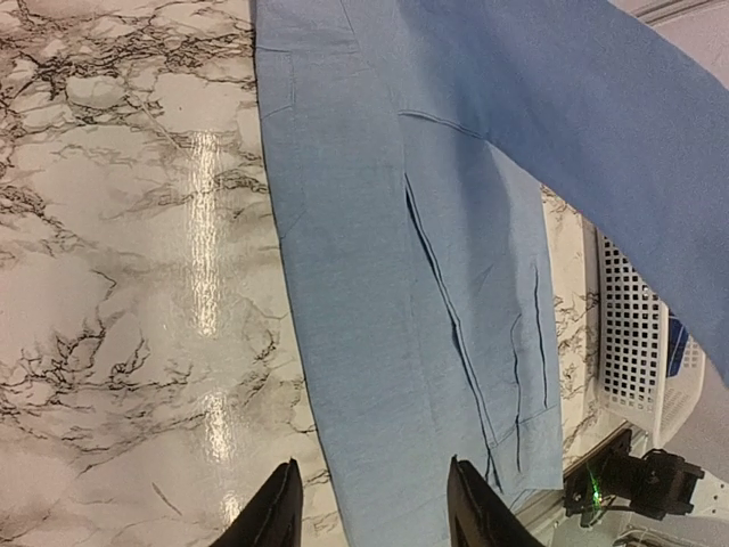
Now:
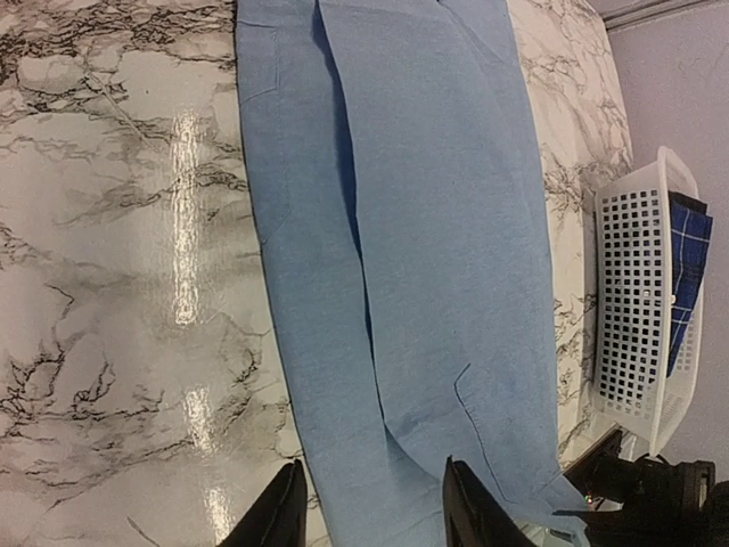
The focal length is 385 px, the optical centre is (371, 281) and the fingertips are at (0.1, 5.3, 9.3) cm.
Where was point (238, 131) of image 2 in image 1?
[259, 142]
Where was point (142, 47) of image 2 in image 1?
[175, 70]
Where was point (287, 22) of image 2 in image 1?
[300, 46]
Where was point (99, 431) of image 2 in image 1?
[132, 400]
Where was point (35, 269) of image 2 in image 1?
[83, 257]
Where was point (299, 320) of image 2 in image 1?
[313, 305]
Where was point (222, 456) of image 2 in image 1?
[242, 427]
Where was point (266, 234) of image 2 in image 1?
[284, 229]
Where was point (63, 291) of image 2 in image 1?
[106, 275]
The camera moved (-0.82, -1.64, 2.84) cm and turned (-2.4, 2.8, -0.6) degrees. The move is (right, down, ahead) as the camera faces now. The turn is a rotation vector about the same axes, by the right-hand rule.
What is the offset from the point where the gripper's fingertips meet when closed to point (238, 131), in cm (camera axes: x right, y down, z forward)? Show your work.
In image 1: (259, 142)
Lens distortion: too large to triangulate
Depth ≈ 18.8 cm
Right of the camera ≈ -7.2 cm
Down from the camera ≈ -8.0 cm
From the fingertips = (right, down, depth) - fingertips = (-7.2, -8.0, 18.8) - (0.1, 5.3, 9.3) = (-7.3, -13.3, 9.5) cm
Would closing now pinch that exact spot? no
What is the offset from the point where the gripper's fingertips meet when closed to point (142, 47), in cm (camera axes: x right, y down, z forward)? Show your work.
In image 1: (175, 70)
Lens distortion: too large to triangulate
Depth ≈ 15.4 cm
Right of the camera ≈ -12.2 cm
Down from the camera ≈ -12.5 cm
From the fingertips = (right, down, depth) - fingertips = (-12.2, -12.5, 15.4) - (0.1, 5.3, 9.3) = (-12.3, -17.8, 6.1) cm
Would closing now pinch that exact spot? no
